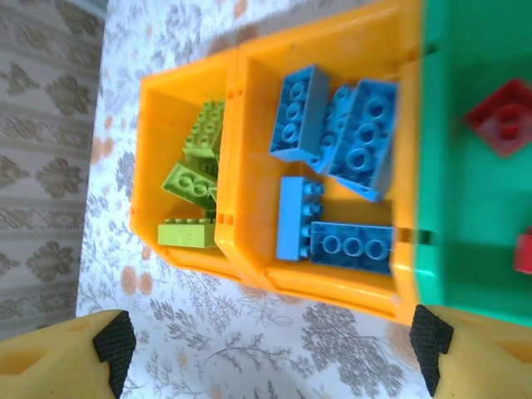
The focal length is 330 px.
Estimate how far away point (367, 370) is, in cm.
23.7
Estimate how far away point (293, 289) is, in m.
0.238
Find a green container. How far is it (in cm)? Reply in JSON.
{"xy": [475, 191], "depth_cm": 20.0}
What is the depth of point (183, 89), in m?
0.293
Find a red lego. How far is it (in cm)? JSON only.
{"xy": [501, 120], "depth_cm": 17.9}
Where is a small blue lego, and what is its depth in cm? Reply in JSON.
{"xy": [361, 247], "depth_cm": 22.1}
